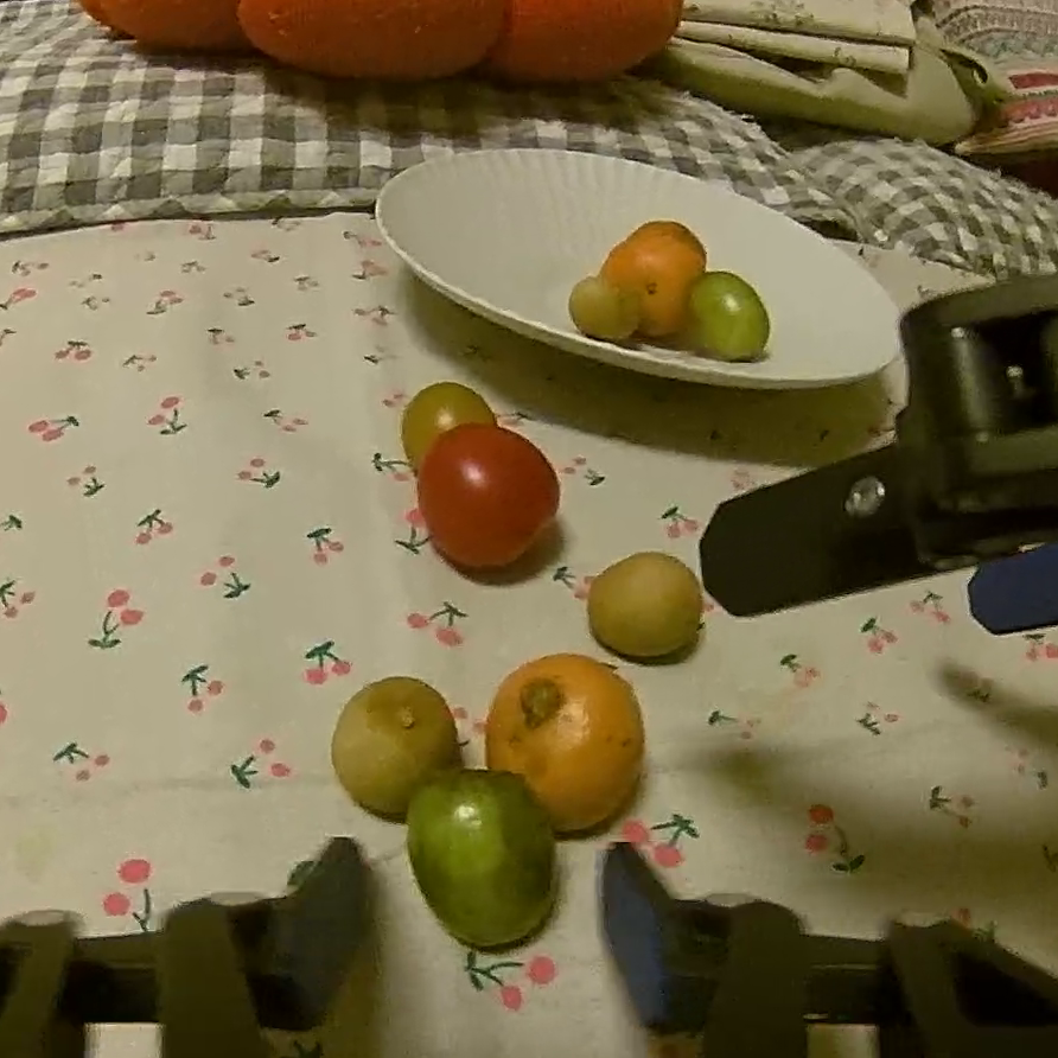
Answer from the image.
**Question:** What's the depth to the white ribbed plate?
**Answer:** 13.6 in.

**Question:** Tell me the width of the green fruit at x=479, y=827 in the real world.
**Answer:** 1.0 in.

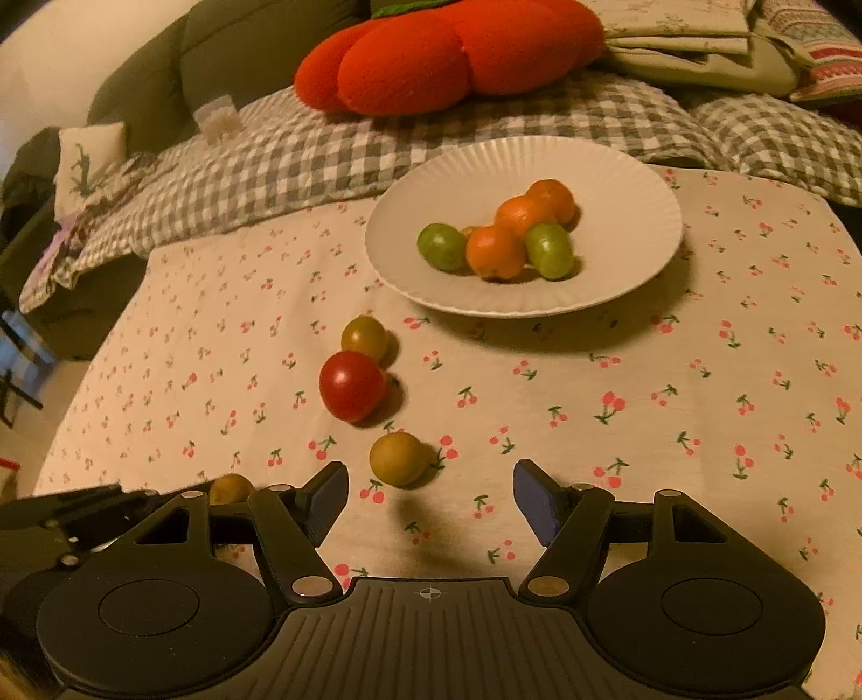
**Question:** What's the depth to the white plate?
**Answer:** 8.9 in.

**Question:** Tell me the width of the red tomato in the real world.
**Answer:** 1.4 in.

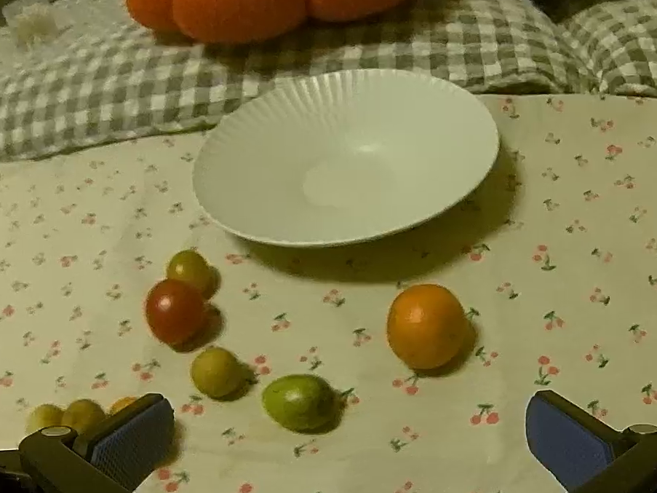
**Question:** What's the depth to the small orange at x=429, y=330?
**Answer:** 10.1 in.

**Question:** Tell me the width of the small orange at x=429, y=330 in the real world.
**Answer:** 1.6 in.

